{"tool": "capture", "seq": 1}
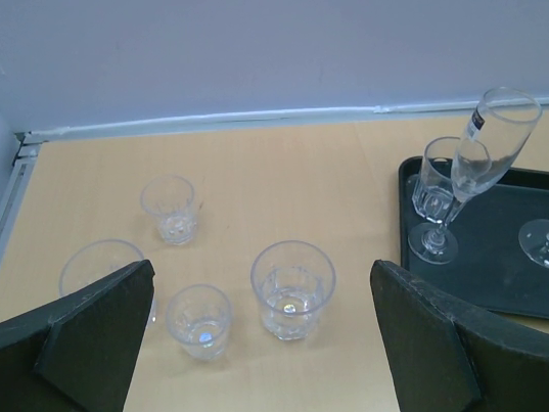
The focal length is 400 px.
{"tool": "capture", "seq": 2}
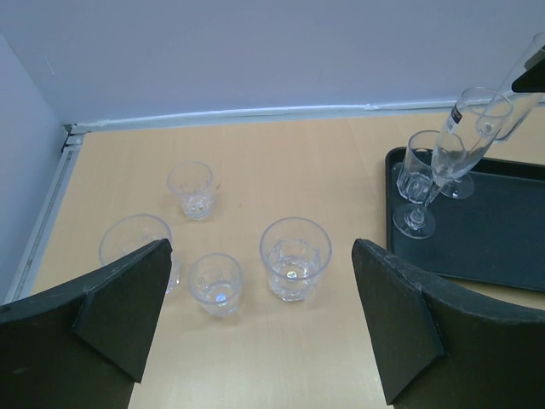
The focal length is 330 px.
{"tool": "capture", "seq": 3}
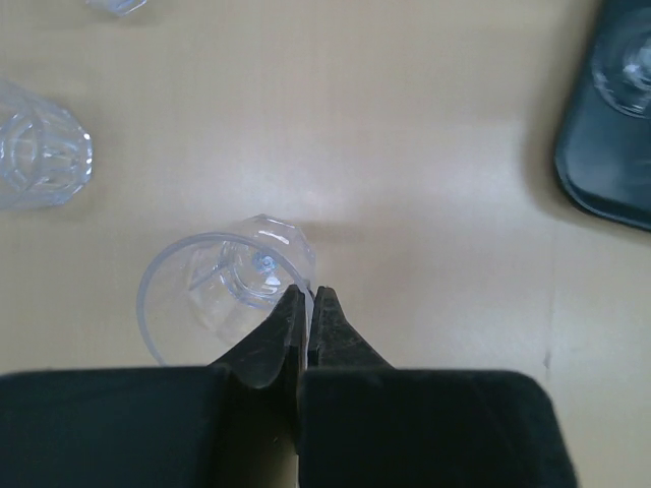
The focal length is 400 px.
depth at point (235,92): 25.5 cm
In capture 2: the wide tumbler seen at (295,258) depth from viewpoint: 47.3 cm
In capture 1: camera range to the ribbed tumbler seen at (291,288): 47.0 cm
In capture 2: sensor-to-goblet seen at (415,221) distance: 50.5 cm
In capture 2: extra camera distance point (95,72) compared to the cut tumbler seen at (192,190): 8.5 cm
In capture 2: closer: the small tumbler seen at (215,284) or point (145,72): the small tumbler seen at (215,284)
